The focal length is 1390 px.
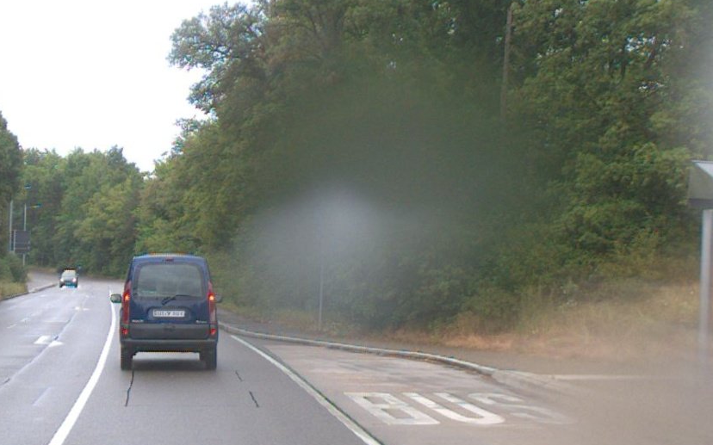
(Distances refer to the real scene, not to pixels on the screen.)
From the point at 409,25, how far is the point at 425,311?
6.55 metres

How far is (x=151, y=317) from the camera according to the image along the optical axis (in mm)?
21741

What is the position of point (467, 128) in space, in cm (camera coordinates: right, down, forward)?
(265, -217, 3413)

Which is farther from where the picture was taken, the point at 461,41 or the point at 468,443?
the point at 461,41

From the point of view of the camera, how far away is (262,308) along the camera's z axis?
46361 mm

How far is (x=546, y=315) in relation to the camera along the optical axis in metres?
29.0

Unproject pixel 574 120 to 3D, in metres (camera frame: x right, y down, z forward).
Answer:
(4.84, -2.16, 31.64)

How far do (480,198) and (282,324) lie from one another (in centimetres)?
719

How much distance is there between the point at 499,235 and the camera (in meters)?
32.9

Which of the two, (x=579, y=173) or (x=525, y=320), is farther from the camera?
(x=579, y=173)

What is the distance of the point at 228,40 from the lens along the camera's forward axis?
140 ft

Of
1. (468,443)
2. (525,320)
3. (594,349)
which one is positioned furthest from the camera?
(525,320)

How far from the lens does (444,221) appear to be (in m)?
32.9

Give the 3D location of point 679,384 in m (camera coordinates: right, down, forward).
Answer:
(4.15, 1.99, 18.23)

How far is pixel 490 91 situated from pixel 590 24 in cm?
718

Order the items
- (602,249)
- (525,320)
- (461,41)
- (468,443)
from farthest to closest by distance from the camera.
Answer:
(461,41)
(602,249)
(525,320)
(468,443)

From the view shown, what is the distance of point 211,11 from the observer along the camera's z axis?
136 ft

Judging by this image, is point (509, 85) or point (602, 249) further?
point (509, 85)

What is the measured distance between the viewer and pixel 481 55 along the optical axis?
37932 mm

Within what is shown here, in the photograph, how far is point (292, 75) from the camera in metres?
38.2

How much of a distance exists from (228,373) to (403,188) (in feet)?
42.1

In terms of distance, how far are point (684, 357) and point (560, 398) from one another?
5410mm

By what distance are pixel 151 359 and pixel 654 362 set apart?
28.6ft
